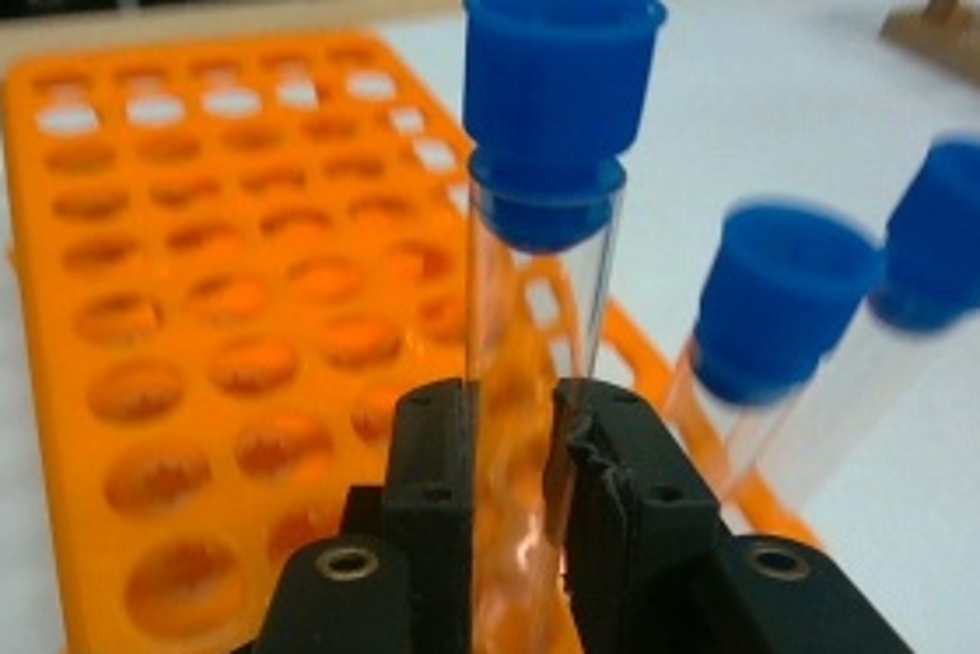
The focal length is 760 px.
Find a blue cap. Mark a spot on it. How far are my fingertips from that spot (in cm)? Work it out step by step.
Where the fingertips would meet: at (509, 471), depth ≈ 11.4 cm
Blue cap: at (796, 267), depth ≈ 7.6 cm
Forward = object depth - fingertip depth = 7.6 - 11.4 = -3.8 cm
Right of the fingertips ≈ 2.6 cm
Down from the fingertips ≈ -2.3 cm
Straight-line distance = √(forward² + right² + down²) = √((-3.8)² + 2.6² + (-2.3)²) = 5.1 cm
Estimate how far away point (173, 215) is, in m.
0.186
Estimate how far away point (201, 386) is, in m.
0.149
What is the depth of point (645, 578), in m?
0.076
